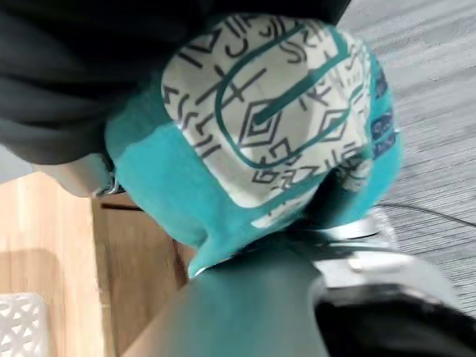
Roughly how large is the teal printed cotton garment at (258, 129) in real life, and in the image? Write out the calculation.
True size ≈ 9.6 cm
Endpoints: (118, 178), (386, 85)
Apparent size = √((386 − 118)² + (178 − 85)²) = 284 px
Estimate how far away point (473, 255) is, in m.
0.566
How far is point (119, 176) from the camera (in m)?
0.078
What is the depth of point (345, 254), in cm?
12.1
